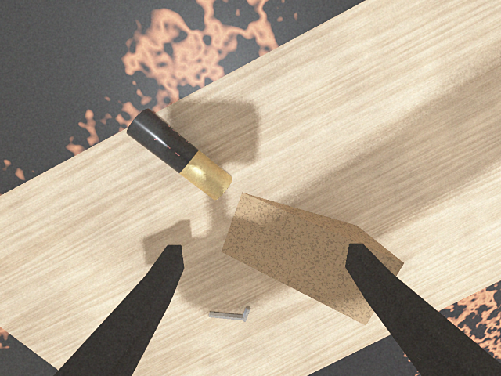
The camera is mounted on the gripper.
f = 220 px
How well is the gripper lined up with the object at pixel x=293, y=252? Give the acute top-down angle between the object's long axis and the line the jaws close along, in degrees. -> 20 deg
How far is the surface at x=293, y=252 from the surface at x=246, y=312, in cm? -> 8.6 centimeters
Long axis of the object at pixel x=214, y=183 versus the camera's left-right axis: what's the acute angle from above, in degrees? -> 42 deg
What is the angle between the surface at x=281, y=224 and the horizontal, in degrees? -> 26 deg
